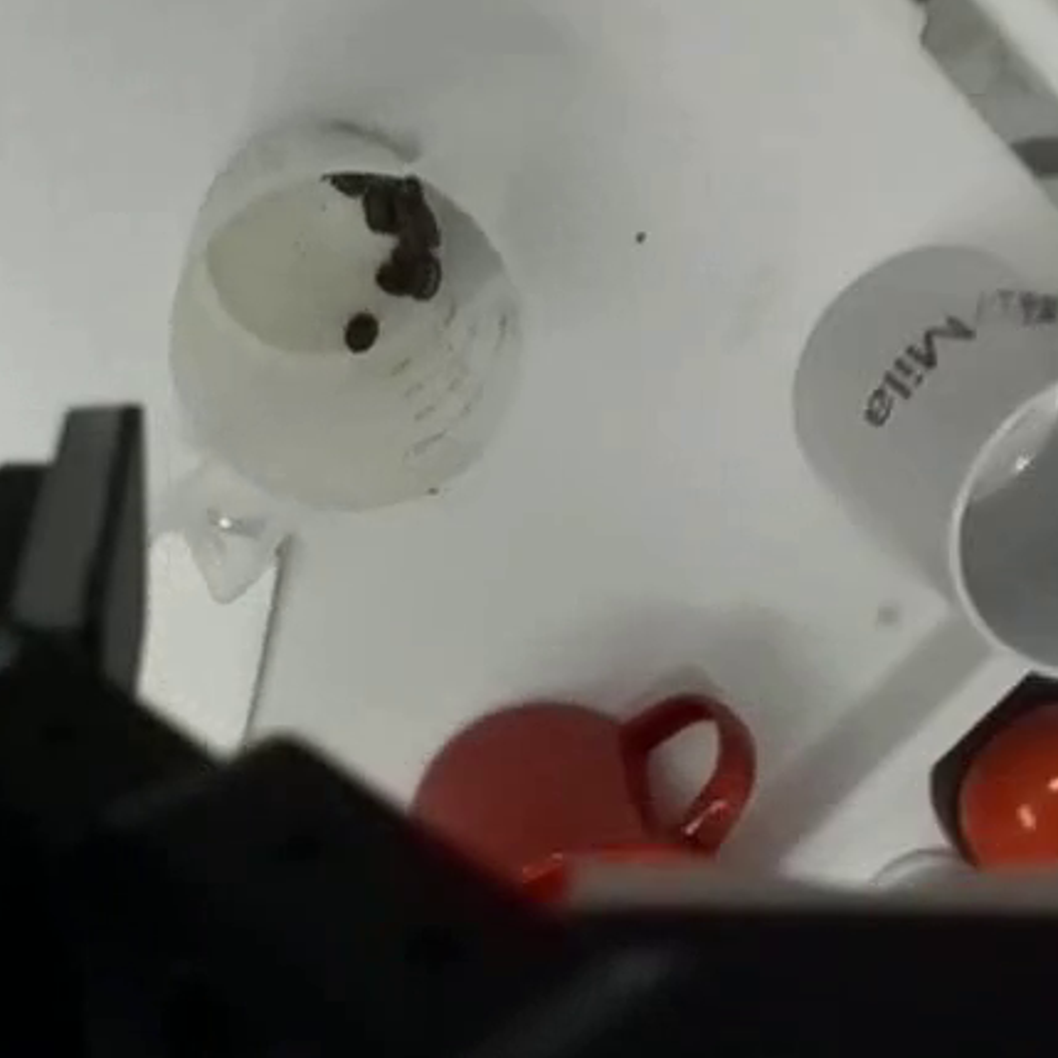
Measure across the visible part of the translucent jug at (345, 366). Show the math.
Real size ≈ 8.8 cm
Edges: (170, 351), (514, 382)
Size in the image = sqrt((514 - 170)^2 + (382 - 351)^2) = 345 px
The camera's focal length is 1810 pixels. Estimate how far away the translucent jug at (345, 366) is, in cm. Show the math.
Distance = focal length * real size / size in the image = 1810 * 8.8 / 345 = 46.2 cm
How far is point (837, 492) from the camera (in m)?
0.51
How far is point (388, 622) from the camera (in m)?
0.53
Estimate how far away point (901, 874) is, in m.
0.55
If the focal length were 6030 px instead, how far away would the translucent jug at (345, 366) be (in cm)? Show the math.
Distance = focal length * real size / size in the image = 6030 * 8.8 / 345 = 153.8 cm
